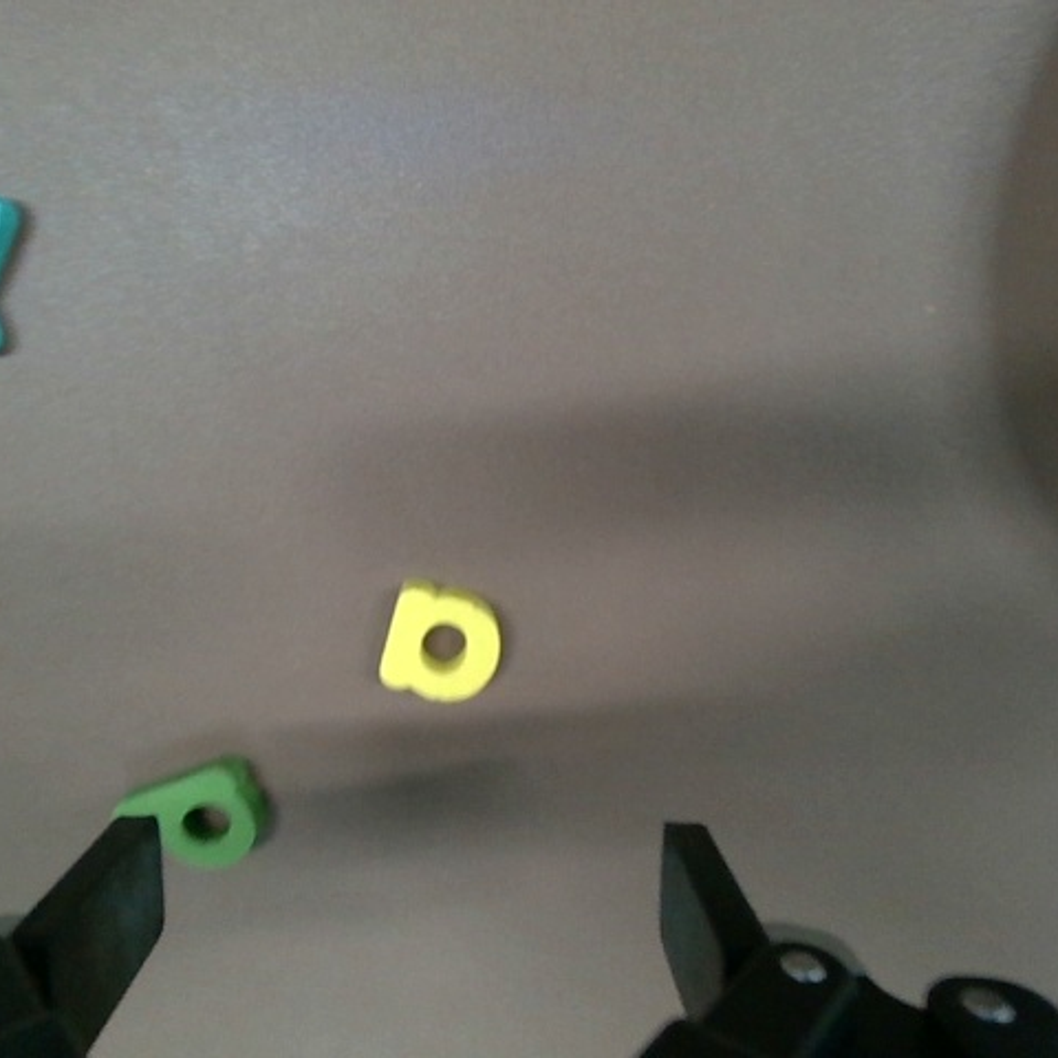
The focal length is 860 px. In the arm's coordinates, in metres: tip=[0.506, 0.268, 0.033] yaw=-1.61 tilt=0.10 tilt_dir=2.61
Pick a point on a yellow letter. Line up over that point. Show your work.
Yellow letter: pixel (413, 671)
Going straight down, the gripper lands at: (435, 750)
Error right in the picture ≈ -0.005 m
Error up in the picture ≈ 0.022 m
Picture right, in the arm's axes = (cos(yaw), sin(yaw)) = (cos(-1.61), sin(-1.61)) = (-0.039, -0.999)
Picture up, in the arm's axes = (-sin(yaw), cos(yaw)) = (0.999, -0.039)
Move = error right * picture right + error up * picture up = -0.005 * (-0.039, -0.999) + 0.022 * (0.999, -0.039) = (0.022, 0.004) m
Target = tip + move = (0.506, 0.268) + (0.022, 0.004) = (0.528, 0.272) m
Distance to move = sqrt(0.022^2 + 0.004^2) = 0.022 m
Lined up to begin with (within 0.02 m)? 0.022 >= 0.02, so no
